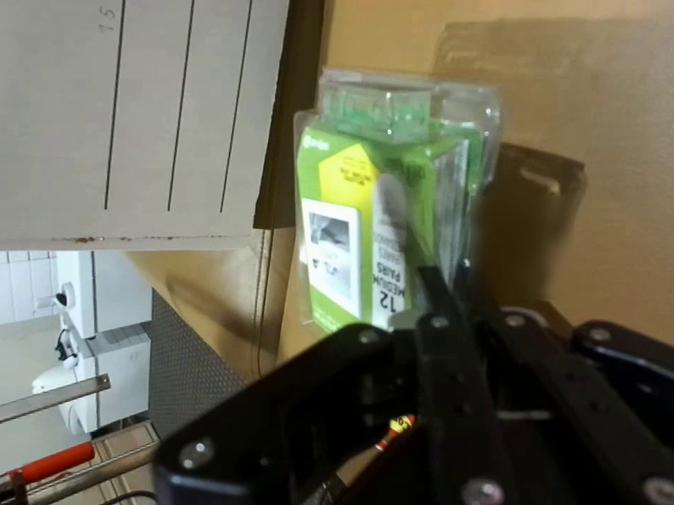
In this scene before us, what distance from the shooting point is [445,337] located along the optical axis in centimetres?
12.0

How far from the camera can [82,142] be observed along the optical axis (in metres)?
0.312

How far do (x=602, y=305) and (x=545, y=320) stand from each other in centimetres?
2.5

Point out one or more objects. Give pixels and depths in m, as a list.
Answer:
- red-handled clamp (56, 462): 0.563 m

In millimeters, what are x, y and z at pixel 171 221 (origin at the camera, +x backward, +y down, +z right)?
(-367, -21, -116)

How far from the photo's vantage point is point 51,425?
100.38 inches

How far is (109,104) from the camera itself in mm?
316

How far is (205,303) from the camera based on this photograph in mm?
540

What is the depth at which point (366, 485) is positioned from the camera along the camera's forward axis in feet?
0.268

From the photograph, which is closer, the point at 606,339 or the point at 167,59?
the point at 606,339

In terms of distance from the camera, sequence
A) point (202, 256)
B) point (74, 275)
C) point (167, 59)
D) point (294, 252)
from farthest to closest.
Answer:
point (74, 275) > point (202, 256) > point (294, 252) > point (167, 59)

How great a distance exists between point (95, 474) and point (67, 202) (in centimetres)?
29.3

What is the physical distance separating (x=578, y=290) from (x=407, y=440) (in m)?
0.141

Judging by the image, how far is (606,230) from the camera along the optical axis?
18.9 centimetres

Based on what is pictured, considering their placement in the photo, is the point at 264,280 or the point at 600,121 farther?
the point at 264,280

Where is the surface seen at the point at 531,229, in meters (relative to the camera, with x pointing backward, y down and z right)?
(-0.218, -0.010, 0.083)

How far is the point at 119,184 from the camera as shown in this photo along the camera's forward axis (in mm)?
334

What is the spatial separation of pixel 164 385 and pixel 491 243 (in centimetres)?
214.8
